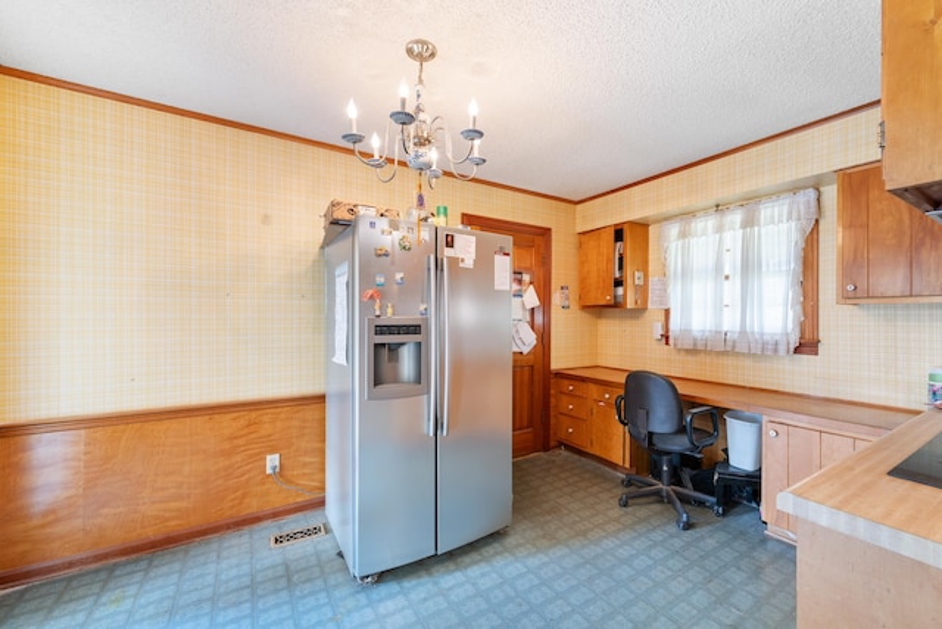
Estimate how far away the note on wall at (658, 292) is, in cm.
360.5
